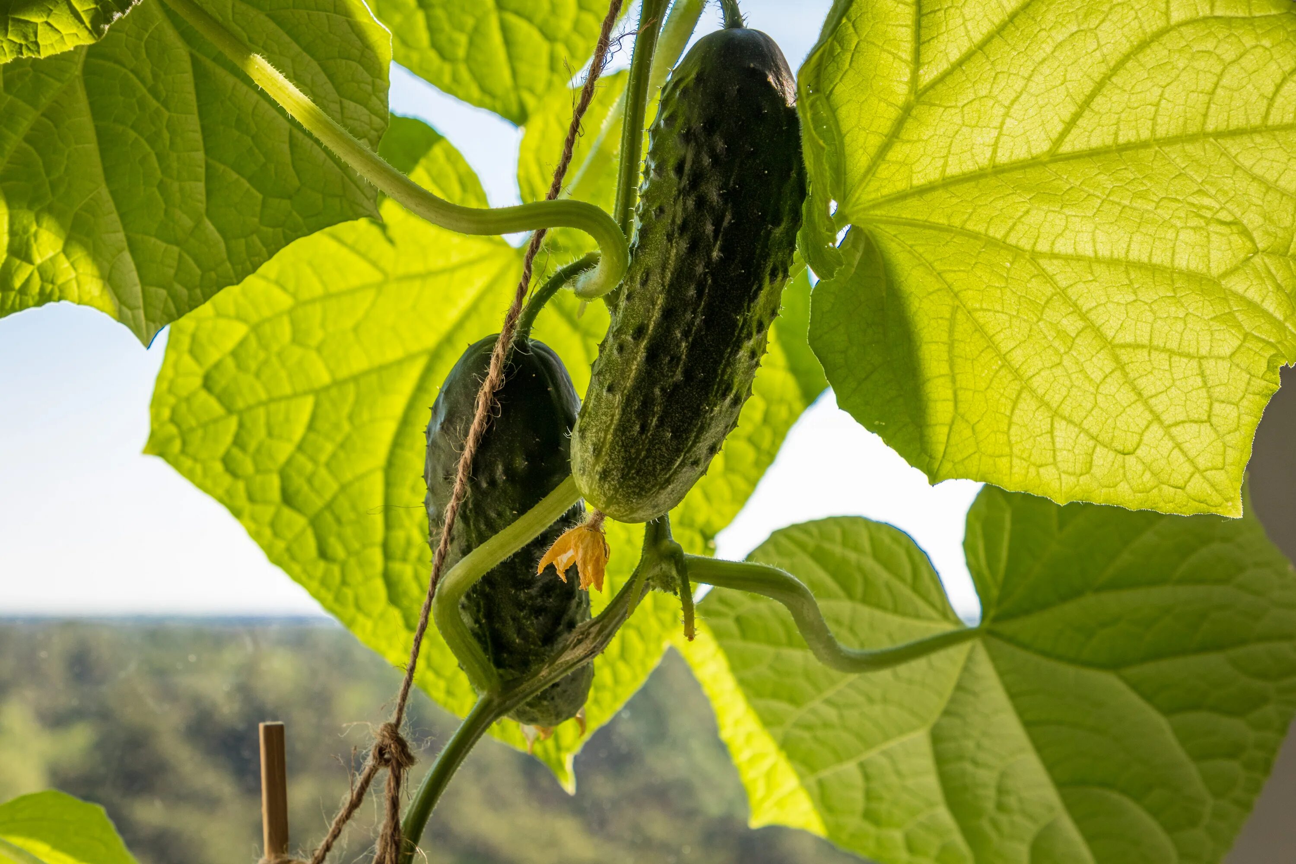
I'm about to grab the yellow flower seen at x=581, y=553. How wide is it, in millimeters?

About 15 millimeters.

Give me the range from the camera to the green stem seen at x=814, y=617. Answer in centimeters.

It's 34.2 centimeters away.

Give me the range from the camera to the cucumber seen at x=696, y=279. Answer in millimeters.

Somewhere near 296 millimeters.

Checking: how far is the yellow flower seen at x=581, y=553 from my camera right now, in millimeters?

Roughly 298 millimeters from the viewpoint.

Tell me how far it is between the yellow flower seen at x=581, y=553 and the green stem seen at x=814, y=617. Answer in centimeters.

I get 7.0 centimeters.

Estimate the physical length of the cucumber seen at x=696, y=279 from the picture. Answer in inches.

That's around 3.9 inches.

